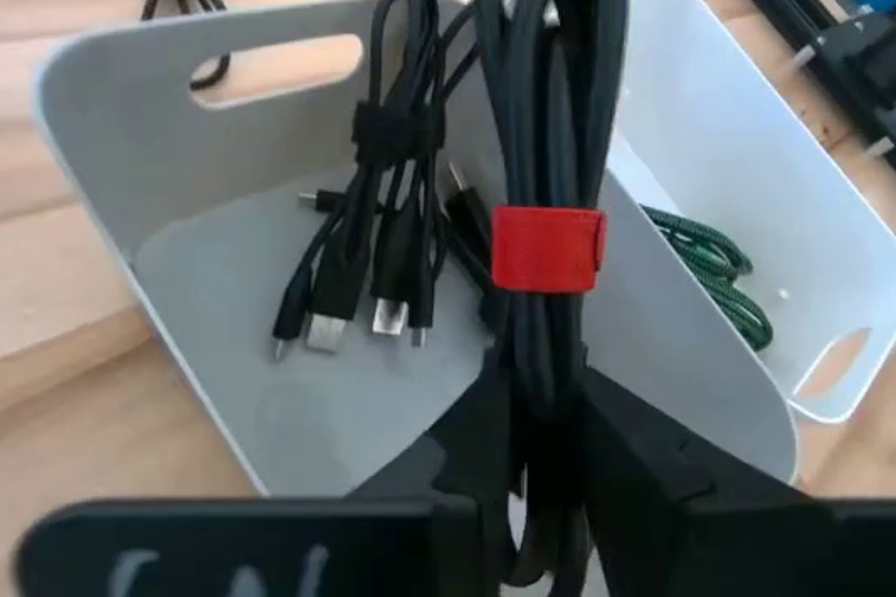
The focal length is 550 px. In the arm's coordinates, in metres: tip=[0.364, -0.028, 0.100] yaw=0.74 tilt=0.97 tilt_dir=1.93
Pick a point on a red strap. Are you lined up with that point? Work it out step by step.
Red strap: at (545, 249)
Going straight down, the gripper lands at: (382, 484)
Error right in the picture: about -0.019 m (measured parallel to the ground, though from here the point appears right of the landing spot)
Error up in the picture: about 0.010 m
Picture right, in the arm's axes = (cos(yaw), sin(yaw)) = (cos(0.74), sin(0.74)) = (0.738, 0.674)
Picture up, in the arm's axes = (-sin(yaw), cos(yaw)) = (-0.674, 0.738)
Move = error right * picture right + error up * picture up = -0.019 * (0.738, 0.674) + 0.010 * (-0.674, 0.738) = (-0.021, -0.005) m
Goal = tip + move = (0.364, -0.028) + (-0.021, -0.005) = (0.343, -0.033) m
Length of the move = sqrt((-0.021)^2 + (-0.005)^2) = 0.022 m
Lined up (within 0.02 m)? 0.022 >= 0.02, so no
